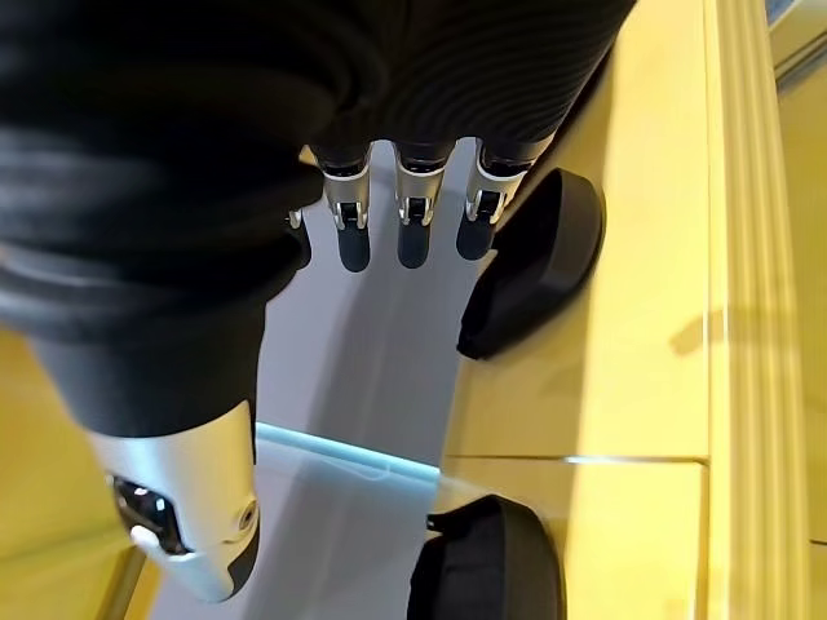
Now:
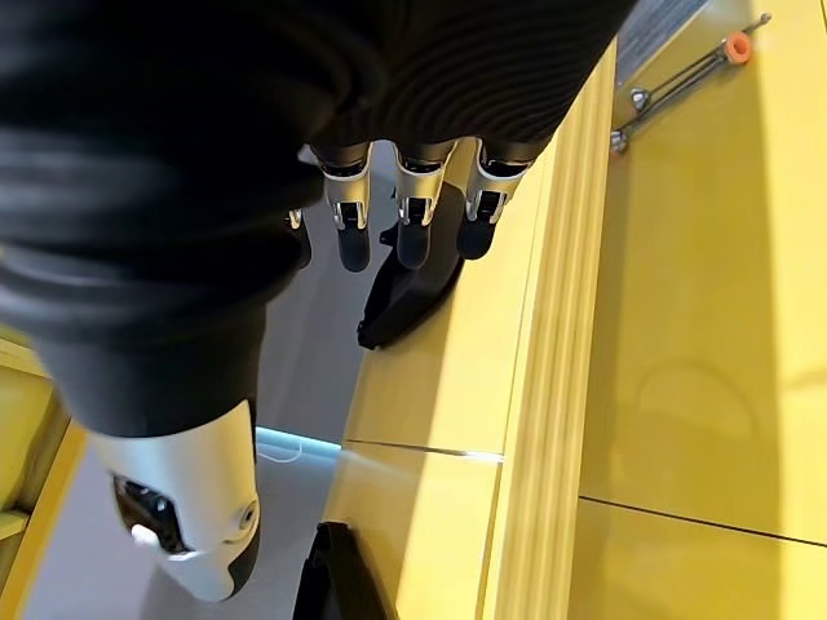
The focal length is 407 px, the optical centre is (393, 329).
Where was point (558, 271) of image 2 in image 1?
[750, 249]
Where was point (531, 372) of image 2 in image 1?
[736, 361]
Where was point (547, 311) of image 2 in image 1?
[744, 293]
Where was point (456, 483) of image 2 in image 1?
[634, 493]
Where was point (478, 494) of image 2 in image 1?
[675, 502]
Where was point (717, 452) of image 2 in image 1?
out of view
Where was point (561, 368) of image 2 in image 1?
[769, 356]
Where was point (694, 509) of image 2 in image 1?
out of view
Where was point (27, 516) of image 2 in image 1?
hidden
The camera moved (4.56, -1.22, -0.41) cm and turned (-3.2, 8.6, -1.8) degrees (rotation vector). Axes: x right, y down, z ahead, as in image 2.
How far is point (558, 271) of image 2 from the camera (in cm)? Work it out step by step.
Same point in image 1: (750, 249)
Lens distortion: small
Corrected for the turn = (750, 249) rotated by (3.2, -8.6, 1.8) degrees = (659, 244)
Shift in x = 659 - 558 = 101 px
Pixels from centre = 659 - 393 = 266 px
Depth = (focal length * move right - pixels from centre * move ahead) / shift = (407 * 4.56 - 266 * (-0.41)) / 101 = (1855.92 - (-109.06)) / 101 = 1964.98 / 101 = 19.5 cm
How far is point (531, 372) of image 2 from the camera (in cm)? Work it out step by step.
Same point in image 1: (736, 361)
Lens distortion: small
Corrected for the turn = (736, 361) rotated by (3.2, -8.6, 1.8) degrees = (641, 345)
Shift in x = 641 - 531 = 110 px
Pixels from centre = 641 - 393 = 248 px
Depth = (focal length * move right - pixels from centre * move ahead) / shift = (407 * 4.56 - 248 * (-0.41)) / 110 = (1855.92 - (-101.68)) / 110 = 1957.6 / 110 = 17.8 cm
